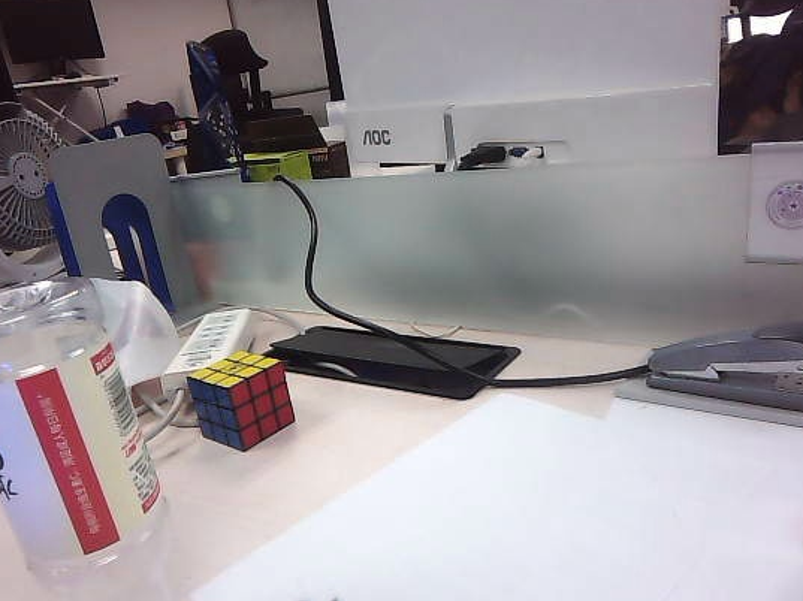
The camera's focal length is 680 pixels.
Should the camera swing left or right to carry the colour cube at pixel [240, 393] away from the centre of the view?
Answer: right
If the wrist rolled 180 degrees so the camera is upside down, would the stapler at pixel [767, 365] show up to the left or right of the white power strip?
Answer: left
Which statement about distance from the camera is true: the white power strip is nearer or the bottle at pixel [23, 353] is nearer?
Answer: the bottle is nearer
Hauling the colour cube at pixel [240, 393] over to the stapler, which side of the colour cube at pixel [240, 393] is the trailing side, left or right?
Answer: left
